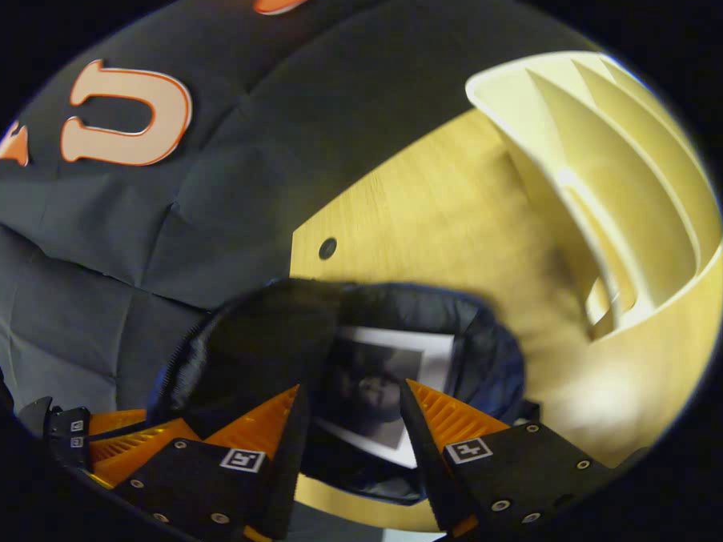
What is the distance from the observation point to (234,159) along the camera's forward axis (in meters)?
0.390

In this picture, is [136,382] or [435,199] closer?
[435,199]

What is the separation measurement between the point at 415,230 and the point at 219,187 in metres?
0.397

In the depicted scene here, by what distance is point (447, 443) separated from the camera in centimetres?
7.4

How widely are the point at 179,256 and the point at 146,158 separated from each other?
325 millimetres

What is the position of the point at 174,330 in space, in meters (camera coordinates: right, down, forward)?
(-0.521, 0.189, 0.562)

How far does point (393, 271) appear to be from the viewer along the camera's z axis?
15.28 inches

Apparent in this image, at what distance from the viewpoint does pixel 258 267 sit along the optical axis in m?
0.708

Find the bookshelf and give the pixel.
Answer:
[620,198]

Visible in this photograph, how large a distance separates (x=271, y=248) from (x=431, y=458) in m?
0.712

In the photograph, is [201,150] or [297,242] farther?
[297,242]

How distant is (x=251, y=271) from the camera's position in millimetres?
700

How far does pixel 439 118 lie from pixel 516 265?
326 millimetres

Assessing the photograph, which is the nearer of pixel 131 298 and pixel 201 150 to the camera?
pixel 201 150

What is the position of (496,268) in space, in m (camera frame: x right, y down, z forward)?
(0.162, -0.004, 0.276)

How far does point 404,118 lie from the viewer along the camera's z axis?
36.6 centimetres

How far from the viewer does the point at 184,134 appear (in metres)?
0.295

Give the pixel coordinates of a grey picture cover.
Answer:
(379, 382)

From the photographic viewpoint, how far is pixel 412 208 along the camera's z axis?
40.0cm
